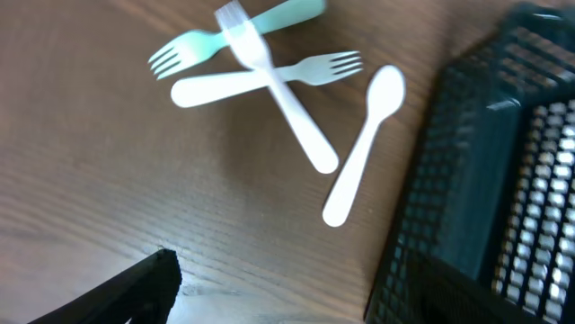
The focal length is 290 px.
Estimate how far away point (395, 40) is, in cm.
28.0
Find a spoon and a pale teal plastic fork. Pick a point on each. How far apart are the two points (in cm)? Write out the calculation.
Spoon: pixel (386, 90), depth ≈ 27.2 cm
Pale teal plastic fork: pixel (194, 46), depth ≈ 23.4 cm
Offset across the image ≈ 16.9 cm
Depth offset = 27.2 - 23.4 = 3.8 cm
Distance = √(offset across the image² + depth offset²) = √(16.9² + 3.8²) = 17.3 cm
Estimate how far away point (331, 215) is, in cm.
25.9
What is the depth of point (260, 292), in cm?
24.5
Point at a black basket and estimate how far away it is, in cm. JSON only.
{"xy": [486, 211], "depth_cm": 28.8}
